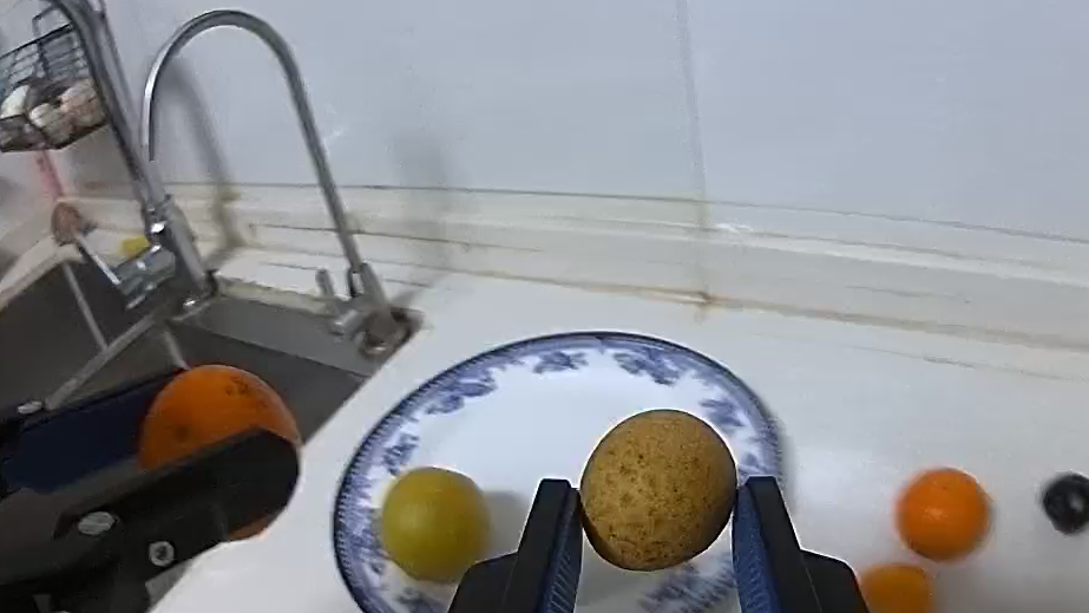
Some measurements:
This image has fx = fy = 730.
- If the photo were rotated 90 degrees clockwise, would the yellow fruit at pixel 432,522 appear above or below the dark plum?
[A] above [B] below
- A
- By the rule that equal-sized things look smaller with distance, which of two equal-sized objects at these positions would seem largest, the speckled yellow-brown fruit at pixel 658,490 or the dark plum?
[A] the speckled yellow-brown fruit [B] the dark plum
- A
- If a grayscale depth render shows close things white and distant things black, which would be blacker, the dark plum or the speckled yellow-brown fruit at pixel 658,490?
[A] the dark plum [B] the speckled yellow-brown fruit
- A
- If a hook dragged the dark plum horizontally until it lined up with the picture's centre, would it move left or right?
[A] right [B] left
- B
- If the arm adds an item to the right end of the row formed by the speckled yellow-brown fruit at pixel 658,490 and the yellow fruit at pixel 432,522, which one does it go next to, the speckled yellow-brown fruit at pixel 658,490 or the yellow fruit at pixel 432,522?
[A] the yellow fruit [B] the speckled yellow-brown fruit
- B
